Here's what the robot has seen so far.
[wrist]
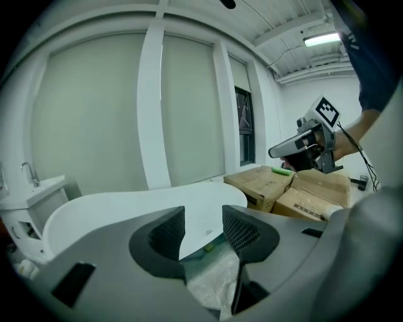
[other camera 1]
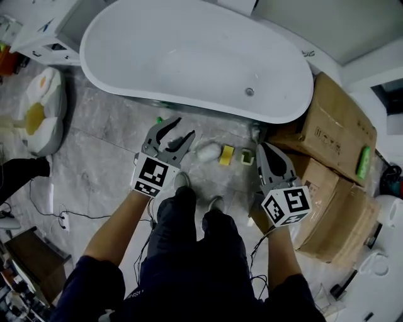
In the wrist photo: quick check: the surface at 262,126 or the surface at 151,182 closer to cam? the surface at 151,182
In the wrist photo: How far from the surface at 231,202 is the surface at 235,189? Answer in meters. about 0.110 m
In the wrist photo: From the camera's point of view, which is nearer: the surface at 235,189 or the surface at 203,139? the surface at 235,189
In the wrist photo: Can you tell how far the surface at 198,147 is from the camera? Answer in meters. about 1.025 m
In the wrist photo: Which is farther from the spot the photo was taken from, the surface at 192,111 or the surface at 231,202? the surface at 192,111
